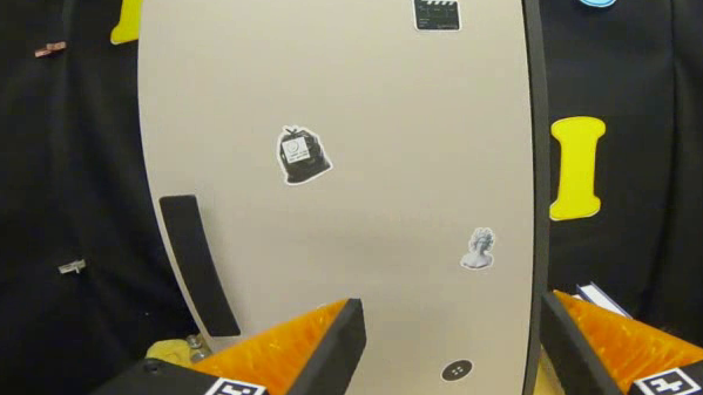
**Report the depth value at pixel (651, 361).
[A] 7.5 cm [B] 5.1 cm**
[A] 7.5 cm

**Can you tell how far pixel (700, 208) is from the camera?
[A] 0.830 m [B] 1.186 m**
[A] 0.830 m

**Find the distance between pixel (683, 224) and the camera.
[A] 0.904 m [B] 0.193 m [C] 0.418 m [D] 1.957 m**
[A] 0.904 m

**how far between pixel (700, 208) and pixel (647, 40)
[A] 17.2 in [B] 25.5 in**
[B] 25.5 in

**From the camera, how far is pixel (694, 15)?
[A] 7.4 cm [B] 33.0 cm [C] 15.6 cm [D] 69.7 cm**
[D] 69.7 cm

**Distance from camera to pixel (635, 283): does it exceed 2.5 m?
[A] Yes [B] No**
[B] No

